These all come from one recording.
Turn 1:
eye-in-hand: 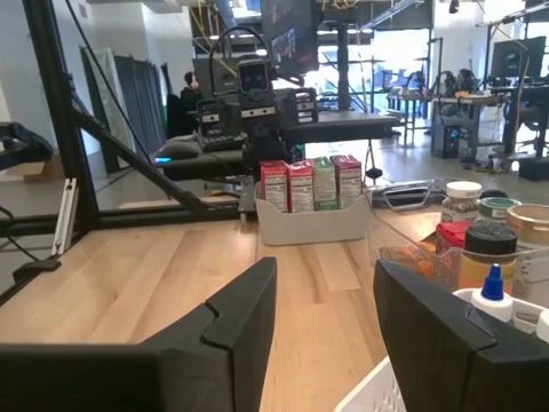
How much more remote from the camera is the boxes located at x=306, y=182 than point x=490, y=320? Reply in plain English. The boxes located at x=306, y=182 sit deeper in the scene than point x=490, y=320, by 55 cm.
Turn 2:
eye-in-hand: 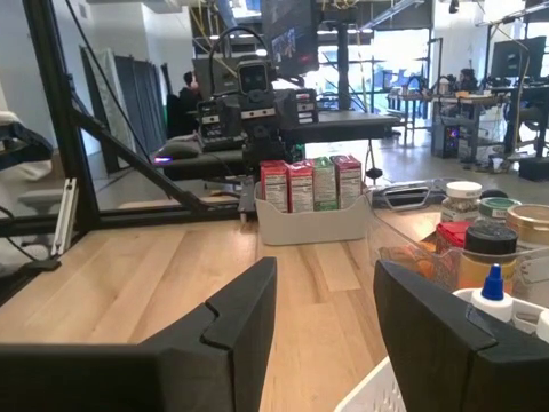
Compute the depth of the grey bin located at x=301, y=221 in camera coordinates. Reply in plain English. The depth of the grey bin located at x=301, y=221 is 61 cm.
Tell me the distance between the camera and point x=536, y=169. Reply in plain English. Point x=536, y=169 is at a depth of 359 cm.
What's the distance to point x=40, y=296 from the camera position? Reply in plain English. By my estimate, point x=40, y=296 is 52 cm from the camera.
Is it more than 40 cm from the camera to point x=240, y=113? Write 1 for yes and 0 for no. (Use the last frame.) 1
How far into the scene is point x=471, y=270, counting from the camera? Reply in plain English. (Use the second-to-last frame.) Point x=471, y=270 has a depth from the camera of 34 cm.
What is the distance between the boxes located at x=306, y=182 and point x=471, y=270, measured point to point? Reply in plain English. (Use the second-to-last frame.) The boxes located at x=306, y=182 and point x=471, y=270 are 32 cm apart.
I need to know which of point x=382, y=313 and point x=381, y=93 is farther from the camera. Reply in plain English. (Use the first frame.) Comparing point x=382, y=313 with point x=381, y=93, the object at greater depth is point x=381, y=93.
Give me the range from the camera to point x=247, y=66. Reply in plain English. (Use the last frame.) The distance from the camera to point x=247, y=66 comes out to 59 cm.
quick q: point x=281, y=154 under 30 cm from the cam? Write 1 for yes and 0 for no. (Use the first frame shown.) 0
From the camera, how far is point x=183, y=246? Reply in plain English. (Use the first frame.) Point x=183, y=246 has a depth from the camera of 65 cm.
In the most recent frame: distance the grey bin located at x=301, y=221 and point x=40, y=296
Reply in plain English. Taking depth into account, the grey bin located at x=301, y=221 and point x=40, y=296 are 38 cm apart.
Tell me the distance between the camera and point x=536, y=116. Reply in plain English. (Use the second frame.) Relative to the camera, point x=536, y=116 sits at a depth of 381 cm.
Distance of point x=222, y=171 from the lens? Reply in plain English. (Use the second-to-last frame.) The camera sees point x=222, y=171 at a depth of 111 cm.
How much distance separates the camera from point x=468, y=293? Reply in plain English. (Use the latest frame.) Point x=468, y=293 has a depth from the camera of 28 cm.
